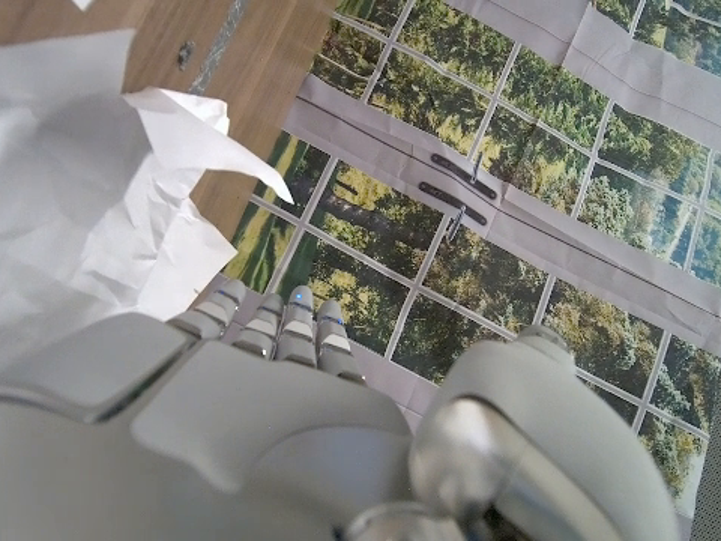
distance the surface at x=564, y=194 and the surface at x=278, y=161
~47.6 cm
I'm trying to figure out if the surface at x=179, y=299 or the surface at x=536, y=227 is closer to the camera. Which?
The surface at x=179, y=299
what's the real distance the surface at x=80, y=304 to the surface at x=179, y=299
~9.0 cm
